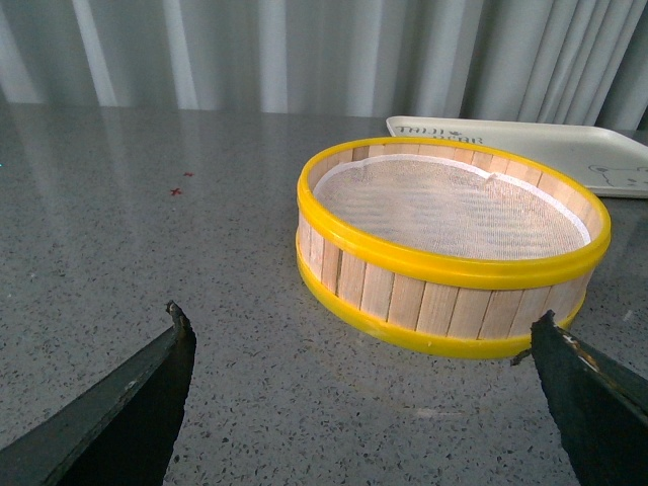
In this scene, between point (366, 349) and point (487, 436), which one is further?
point (366, 349)

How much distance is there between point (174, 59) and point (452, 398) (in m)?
0.671

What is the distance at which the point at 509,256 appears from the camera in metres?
0.282

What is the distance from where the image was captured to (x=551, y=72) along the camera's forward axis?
2.178 ft

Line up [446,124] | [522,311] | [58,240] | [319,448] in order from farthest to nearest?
[446,124], [58,240], [522,311], [319,448]

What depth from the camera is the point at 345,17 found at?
0.648 m

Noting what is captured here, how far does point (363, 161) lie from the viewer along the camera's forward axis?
0.377m

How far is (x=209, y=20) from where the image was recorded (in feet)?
2.092

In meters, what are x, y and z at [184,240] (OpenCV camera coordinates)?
(-0.117, -0.007, 0.340)

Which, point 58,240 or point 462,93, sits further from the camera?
point 462,93

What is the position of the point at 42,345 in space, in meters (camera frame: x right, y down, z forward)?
(-0.165, 0.057, 0.234)

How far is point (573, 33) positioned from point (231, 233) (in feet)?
2.080

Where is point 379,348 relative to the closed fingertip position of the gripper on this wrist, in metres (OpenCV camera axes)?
(0.024, 0.039, 0.141)

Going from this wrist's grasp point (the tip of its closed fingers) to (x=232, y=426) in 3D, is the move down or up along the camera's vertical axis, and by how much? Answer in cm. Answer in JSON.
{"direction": "down", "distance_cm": 6.5}

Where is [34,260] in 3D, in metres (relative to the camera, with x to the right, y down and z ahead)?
(-0.221, 0.009, 0.306)

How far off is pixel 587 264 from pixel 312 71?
588 millimetres

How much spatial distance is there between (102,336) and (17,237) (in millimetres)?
165

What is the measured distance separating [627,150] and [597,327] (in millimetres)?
510

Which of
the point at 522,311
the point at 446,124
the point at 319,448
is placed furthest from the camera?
the point at 446,124

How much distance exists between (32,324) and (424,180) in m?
0.329

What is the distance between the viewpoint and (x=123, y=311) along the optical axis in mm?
262

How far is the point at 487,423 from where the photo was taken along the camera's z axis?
0.661 feet

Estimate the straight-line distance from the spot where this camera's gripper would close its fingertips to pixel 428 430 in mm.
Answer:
124

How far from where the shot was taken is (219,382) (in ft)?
0.710

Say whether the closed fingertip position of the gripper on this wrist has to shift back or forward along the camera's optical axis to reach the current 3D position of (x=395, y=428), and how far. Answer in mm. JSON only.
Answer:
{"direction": "forward", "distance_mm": 95}

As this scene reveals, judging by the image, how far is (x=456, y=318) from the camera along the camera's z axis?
0.223 metres

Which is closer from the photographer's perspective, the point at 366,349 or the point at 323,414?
the point at 323,414
